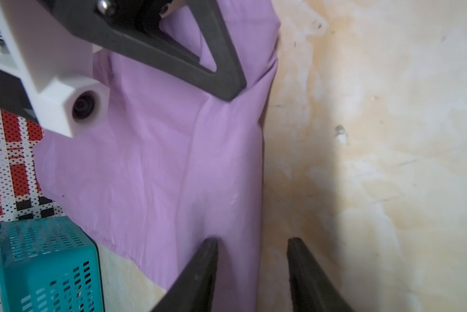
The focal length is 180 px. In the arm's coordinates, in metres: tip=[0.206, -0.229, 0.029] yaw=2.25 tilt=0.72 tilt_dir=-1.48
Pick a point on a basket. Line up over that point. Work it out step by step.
Basket: at (45, 251)
Going straight down, the gripper lands at: (271, 230)
Offset right in the picture ≈ -0.367 m
Offset up in the picture ≈ -0.124 m
Picture right, in the arm's axes = (cos(yaw), sin(yaw)) = (cos(2.25), sin(2.25)) = (-0.628, 0.778)
Picture up, in the arm's axes = (-sin(yaw), cos(yaw)) = (-0.778, -0.628)
Move = offset right · picture right + offset up · picture up = -0.367 · (-0.628, 0.778) + (-0.124) · (-0.778, -0.628) = (0.327, -0.208) m
Goal = tip + move = (0.206, -0.229) + (0.327, -0.208) = (0.533, -0.437) m
Length of the move = √(0.327² + (-0.208)²) = 0.388 m
Lined up to begin with (within 0.02 m)? 0.388 ≥ 0.02, so no
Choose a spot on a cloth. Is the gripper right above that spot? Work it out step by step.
Cloth: at (156, 180)
Going straight down, the gripper lands at: (271, 230)
Offset right in the picture ≈ -0.110 m
Offset up in the picture ≈ 0.014 m
Picture right, in the arm's axes = (cos(yaw), sin(yaw)) = (cos(2.25), sin(2.25)) = (-0.628, 0.778)
Picture up, in the arm's axes = (-sin(yaw), cos(yaw)) = (-0.778, -0.628)
Move = offset right · picture right + offset up · picture up = -0.110 · (-0.628, 0.778) + 0.014 · (-0.778, -0.628) = (0.058, -0.094) m
Goal = tip + move = (0.206, -0.229) + (0.058, -0.094) = (0.264, -0.323) m
Length of the move = √(0.058² + (-0.094)²) = 0.110 m
Lined up (within 0.02 m)? 0.110 ≥ 0.02, so no
